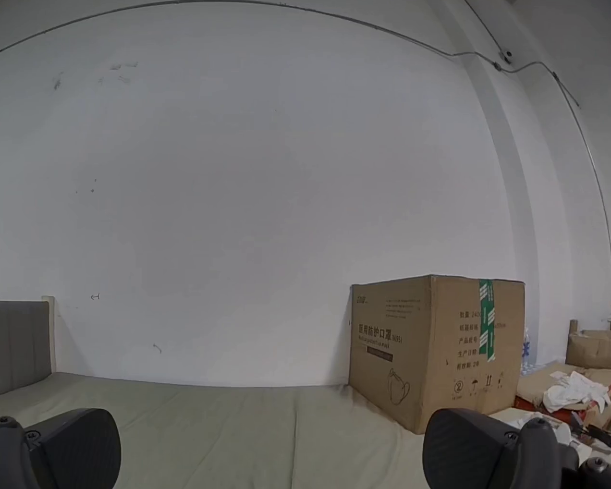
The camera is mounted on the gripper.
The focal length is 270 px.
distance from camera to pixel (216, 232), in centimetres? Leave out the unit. 122
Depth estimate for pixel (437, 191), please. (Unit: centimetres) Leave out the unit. 160
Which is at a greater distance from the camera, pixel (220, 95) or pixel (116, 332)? pixel (220, 95)
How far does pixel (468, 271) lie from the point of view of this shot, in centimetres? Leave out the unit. 156
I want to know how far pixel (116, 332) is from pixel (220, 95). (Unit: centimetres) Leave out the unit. 137
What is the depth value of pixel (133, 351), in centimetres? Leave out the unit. 100
